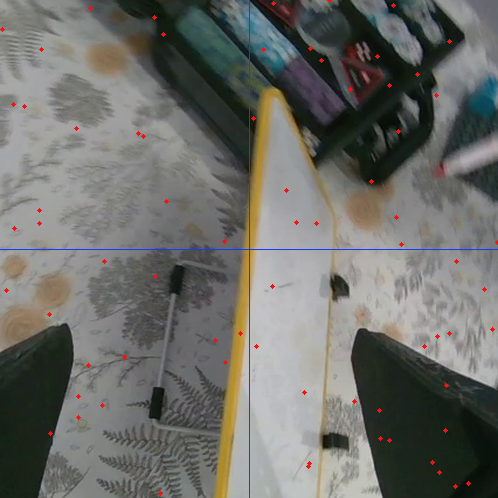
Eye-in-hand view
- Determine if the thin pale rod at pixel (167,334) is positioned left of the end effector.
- Yes
